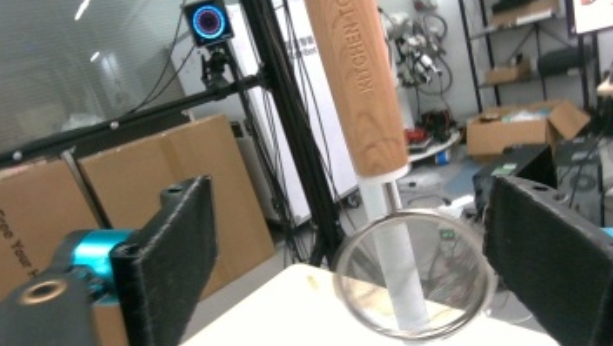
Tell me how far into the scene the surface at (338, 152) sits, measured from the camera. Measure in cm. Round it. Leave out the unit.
252
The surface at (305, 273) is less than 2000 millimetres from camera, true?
yes
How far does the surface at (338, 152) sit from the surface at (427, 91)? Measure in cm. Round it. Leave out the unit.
126
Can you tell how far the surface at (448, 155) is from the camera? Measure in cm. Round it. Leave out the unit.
289
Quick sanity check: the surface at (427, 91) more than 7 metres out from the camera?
no
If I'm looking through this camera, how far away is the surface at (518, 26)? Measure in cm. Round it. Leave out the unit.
260
